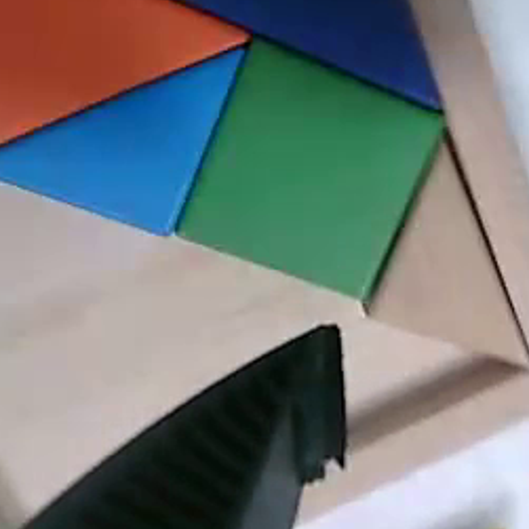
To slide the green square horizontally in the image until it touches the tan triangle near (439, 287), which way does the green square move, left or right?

right

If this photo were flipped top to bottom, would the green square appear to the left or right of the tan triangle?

left

